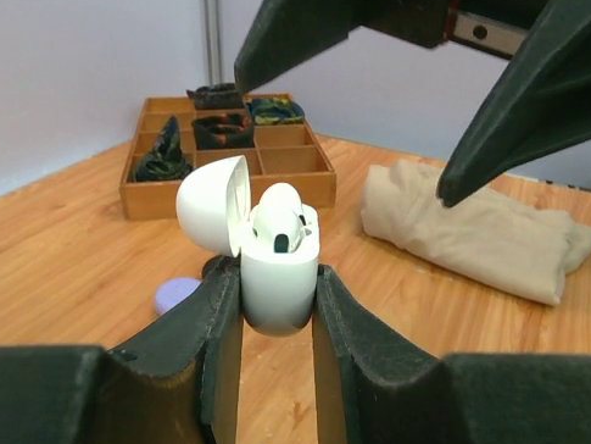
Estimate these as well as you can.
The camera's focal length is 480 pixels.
> Tell me how far into the scene pixel column 559, row 334 sits, measured from the camera. (in inches)
16.7 inches
> What's the distance to pixel column 241, row 77 from the camera position (inches)?
6.7 inches
> Has pixel column 160, row 331 got more than 2 inches of space between it and the camera?
yes
> depth of pixel column 489, row 4
(in inches)
7.4 inches
> the camera and pixel column 284, row 343 more than 7.6 inches apart?
yes
